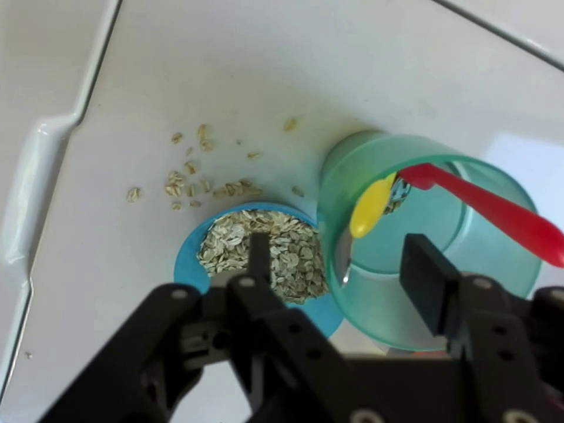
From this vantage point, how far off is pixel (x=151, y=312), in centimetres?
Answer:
10.7 centimetres
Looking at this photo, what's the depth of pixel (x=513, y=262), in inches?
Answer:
8.2 inches
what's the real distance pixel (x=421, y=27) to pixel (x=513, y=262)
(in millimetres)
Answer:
162 millimetres
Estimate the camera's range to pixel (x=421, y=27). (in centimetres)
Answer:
28.3 centimetres
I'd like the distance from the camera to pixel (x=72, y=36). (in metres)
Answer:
0.287 metres
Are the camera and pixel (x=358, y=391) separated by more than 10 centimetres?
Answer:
no
